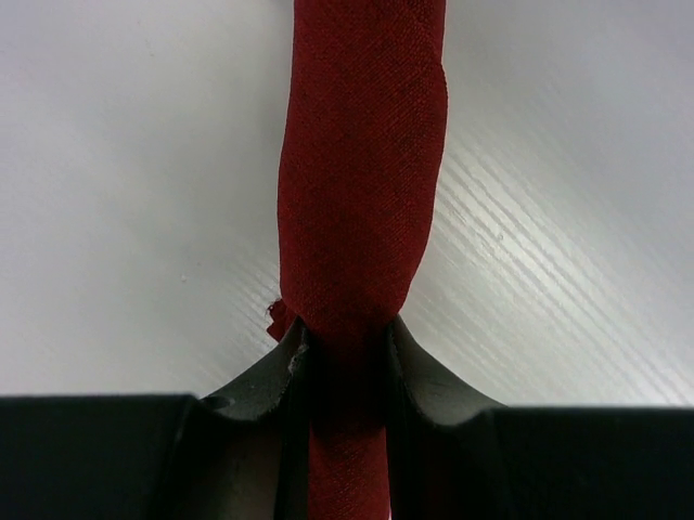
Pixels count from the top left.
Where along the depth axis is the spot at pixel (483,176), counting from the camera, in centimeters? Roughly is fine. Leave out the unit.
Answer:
15
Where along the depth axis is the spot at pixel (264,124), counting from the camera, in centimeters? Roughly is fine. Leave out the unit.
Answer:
14
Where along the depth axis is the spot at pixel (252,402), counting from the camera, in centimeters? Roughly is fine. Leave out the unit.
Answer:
7
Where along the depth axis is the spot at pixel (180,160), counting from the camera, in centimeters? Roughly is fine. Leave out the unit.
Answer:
15
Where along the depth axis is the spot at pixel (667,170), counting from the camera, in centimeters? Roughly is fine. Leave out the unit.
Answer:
15
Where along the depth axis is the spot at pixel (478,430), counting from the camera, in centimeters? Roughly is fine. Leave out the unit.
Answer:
4
